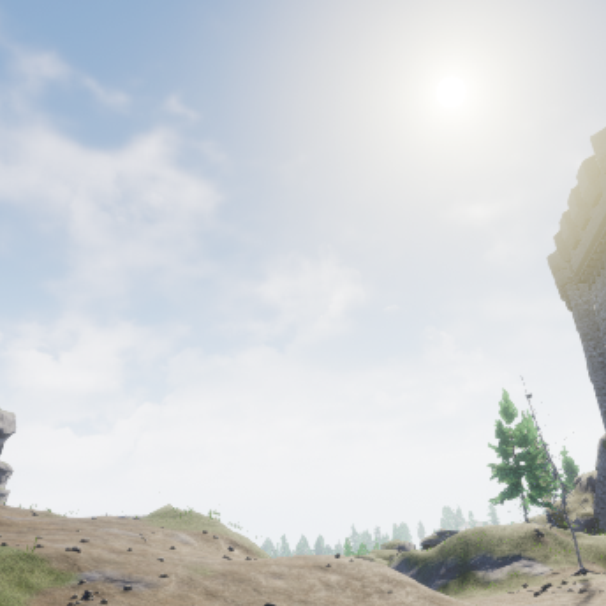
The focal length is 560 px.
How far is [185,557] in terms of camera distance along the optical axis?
2039cm

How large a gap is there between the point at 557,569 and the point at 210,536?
16117 millimetres

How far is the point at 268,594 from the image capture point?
16.3 m

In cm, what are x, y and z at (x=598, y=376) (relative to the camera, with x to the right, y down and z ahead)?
(2613, 639, 4684)

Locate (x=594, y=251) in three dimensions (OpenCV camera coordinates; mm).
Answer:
(14948, -2666, 27063)

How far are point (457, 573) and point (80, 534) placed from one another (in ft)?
62.3

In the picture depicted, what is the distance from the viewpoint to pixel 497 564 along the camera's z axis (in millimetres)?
28005

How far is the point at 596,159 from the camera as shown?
74.6ft

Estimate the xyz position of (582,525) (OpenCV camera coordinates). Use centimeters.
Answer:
(2307, 1821, 4397)

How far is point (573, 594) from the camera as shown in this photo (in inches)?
778

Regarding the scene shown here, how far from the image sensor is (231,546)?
25.0 meters

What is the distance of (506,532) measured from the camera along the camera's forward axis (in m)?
30.5

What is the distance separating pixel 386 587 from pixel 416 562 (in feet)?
59.1

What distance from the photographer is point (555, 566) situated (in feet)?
84.8

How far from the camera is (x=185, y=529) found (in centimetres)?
2650
